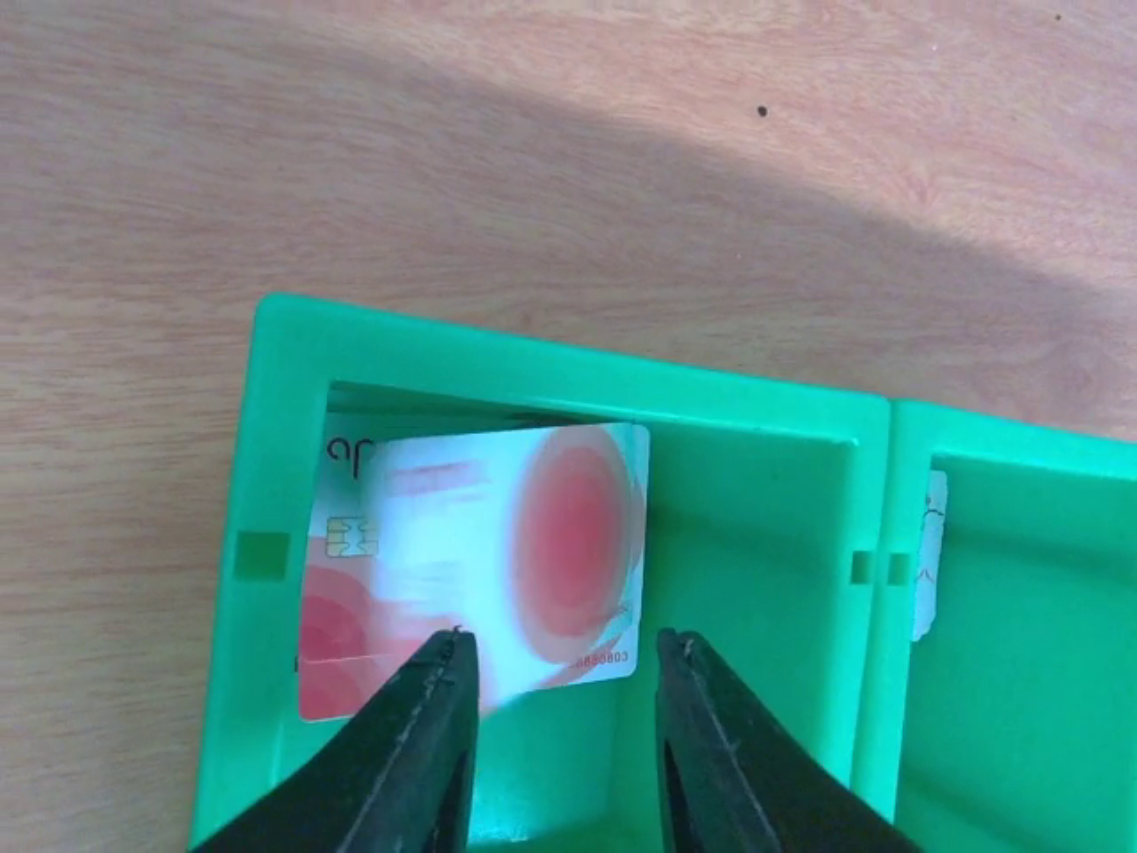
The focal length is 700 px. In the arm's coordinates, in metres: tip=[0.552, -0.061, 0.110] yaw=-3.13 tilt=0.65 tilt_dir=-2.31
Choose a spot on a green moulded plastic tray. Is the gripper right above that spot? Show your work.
Green moulded plastic tray: pixel (988, 733)
Going straight down, the gripper lands at: (427, 570)
Error right in the image ≈ 0.183 m
Error up in the image ≈ -0.066 m
Image right, in the arm's axes = (cos(yaw), sin(yaw)) = (cos(-3.13), sin(-3.13)) = (-1.000, -0.012)
Image up, in the arm's axes = (-sin(yaw), cos(yaw)) = (0.012, -1.000)
Move = error right × image right + error up × image up = 0.183 × (-1.000, -0.012) + (-0.066) × (0.012, -1.000) = (-0.184, 0.064) m
New position = tip + move = (0.552, -0.061) + (-0.184, 0.064) = (0.368, 0.003) m
Length of the move = √((-0.184)² + 0.064²) = 0.195 m
Lined up (within 0.02 m)? 0.195 ≥ 0.02, so no
